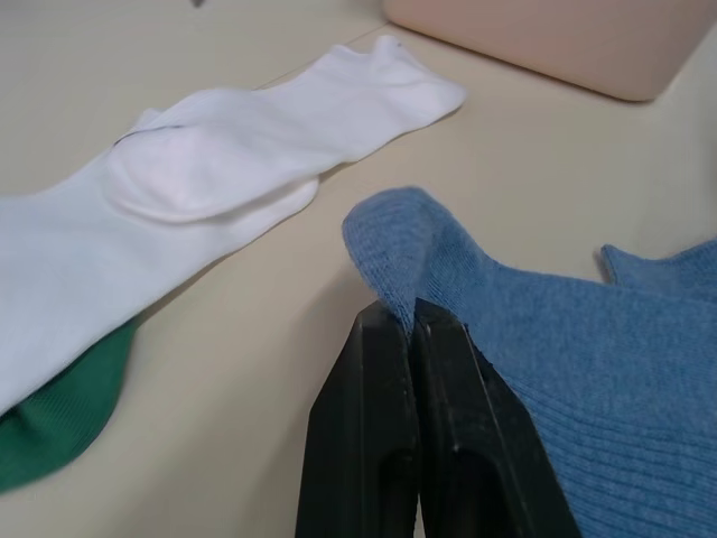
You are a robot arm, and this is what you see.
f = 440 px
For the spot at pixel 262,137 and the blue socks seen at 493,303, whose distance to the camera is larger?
the spot at pixel 262,137
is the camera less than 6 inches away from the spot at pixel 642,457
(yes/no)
yes
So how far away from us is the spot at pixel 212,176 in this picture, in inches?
7.0 inches
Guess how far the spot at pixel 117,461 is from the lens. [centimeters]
12.0 centimeters
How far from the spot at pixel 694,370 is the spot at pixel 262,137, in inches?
7.1 inches
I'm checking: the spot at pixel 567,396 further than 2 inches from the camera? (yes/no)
yes
